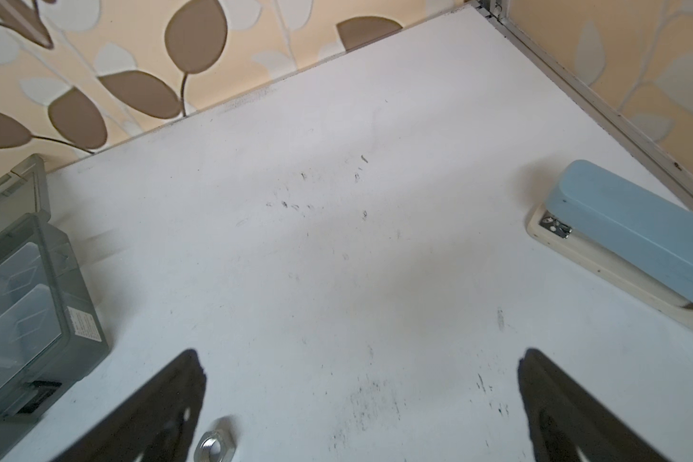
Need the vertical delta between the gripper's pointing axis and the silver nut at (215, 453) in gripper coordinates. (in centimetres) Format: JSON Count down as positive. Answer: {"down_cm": 17.9}
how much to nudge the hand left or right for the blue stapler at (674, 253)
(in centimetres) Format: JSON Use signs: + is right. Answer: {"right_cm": 18.6}
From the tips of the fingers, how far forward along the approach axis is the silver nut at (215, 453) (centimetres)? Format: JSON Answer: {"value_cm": 6.5}
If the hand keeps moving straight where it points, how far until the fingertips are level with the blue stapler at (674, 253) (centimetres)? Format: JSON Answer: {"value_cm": 9.1}
